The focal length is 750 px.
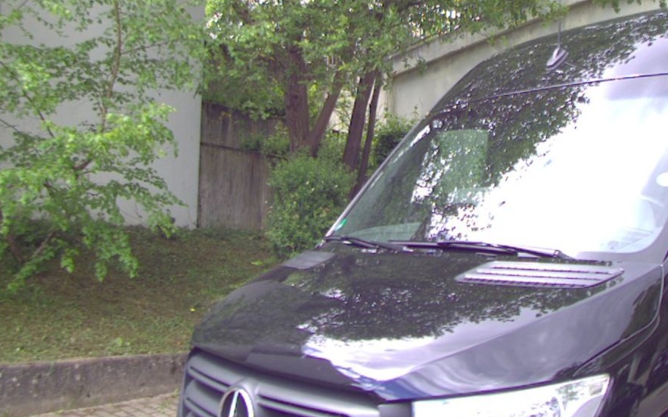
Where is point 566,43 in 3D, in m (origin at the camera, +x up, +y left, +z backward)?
(0.73, -1.07, -3.43)

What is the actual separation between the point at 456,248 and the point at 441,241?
0.11 m

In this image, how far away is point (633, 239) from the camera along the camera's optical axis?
2.66 metres

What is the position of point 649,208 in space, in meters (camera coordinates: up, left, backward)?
(0.00, -1.10, -2.57)

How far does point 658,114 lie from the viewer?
3.85 m

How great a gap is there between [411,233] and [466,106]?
98 cm

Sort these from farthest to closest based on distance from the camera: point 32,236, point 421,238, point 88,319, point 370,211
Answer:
1. point 32,236
2. point 88,319
3. point 370,211
4. point 421,238

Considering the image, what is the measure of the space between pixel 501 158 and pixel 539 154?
0.23 m

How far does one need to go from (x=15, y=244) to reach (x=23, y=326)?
1479mm

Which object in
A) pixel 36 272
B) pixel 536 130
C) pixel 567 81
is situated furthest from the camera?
pixel 36 272

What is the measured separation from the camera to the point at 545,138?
14.4 feet

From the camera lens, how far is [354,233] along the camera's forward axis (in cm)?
336

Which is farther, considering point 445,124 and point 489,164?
point 489,164

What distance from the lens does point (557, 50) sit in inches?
132

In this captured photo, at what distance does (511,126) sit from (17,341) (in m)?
4.16

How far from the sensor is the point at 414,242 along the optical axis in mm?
2869

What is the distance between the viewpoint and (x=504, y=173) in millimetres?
4257

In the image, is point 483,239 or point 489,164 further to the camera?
point 489,164

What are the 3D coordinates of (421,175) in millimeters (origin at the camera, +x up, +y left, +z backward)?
(172, -480, -4034)

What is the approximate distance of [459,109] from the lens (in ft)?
12.2

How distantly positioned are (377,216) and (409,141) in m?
0.49

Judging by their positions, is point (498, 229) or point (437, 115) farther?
point (437, 115)

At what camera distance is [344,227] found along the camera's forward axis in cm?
359
